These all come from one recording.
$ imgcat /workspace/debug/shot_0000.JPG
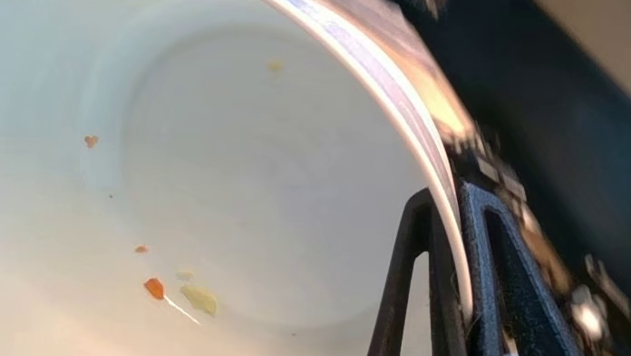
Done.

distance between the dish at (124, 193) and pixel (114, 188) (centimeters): 0.3
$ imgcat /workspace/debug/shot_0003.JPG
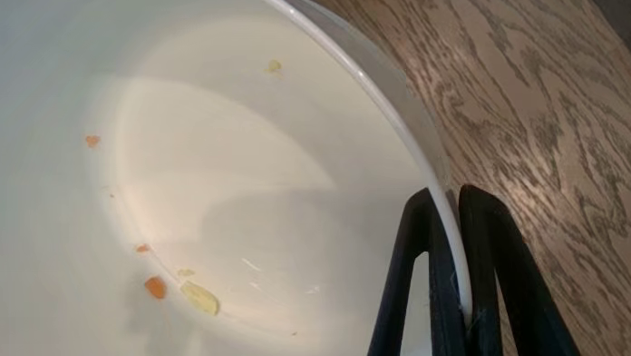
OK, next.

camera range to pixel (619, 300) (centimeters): 57.0
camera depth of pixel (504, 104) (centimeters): 61.5
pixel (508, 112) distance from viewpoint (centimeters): 61.3
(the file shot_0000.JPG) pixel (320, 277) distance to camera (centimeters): 16.8
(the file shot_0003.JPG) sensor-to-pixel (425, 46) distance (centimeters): 63.8
